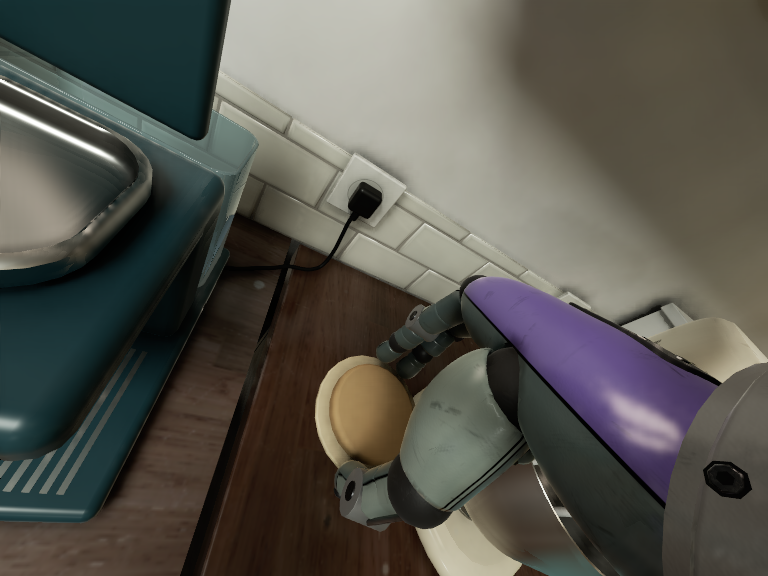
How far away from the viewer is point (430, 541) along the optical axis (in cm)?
33.1

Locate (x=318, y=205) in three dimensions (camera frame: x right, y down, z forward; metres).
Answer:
(-0.099, -0.125, 0.444)

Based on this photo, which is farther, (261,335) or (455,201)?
(261,335)

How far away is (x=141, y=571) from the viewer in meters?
0.222

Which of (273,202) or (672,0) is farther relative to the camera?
(273,202)

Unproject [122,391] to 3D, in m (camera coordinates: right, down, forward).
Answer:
(-0.224, 0.089, 0.251)

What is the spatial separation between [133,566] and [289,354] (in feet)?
0.699

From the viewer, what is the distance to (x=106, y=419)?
23.7cm

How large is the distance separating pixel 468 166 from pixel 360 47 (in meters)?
0.188

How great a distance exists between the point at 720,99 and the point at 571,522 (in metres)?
0.519

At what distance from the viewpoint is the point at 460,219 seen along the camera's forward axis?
0.463 meters

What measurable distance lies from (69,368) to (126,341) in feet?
0.076

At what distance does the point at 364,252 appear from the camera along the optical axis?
1.684 feet

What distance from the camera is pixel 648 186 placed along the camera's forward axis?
0.416 m

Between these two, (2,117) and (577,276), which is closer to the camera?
(2,117)

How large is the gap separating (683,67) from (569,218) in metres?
0.196

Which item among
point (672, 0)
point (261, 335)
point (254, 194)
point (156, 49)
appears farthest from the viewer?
point (261, 335)

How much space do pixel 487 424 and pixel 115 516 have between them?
31.7cm

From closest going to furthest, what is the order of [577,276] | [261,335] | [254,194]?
[254,194]
[577,276]
[261,335]

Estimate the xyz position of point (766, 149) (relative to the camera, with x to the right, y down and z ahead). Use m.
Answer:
(0.488, -0.177, 0.374)

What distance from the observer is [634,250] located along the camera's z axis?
1.666 feet

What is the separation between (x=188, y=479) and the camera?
264 millimetres

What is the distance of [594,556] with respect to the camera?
306mm
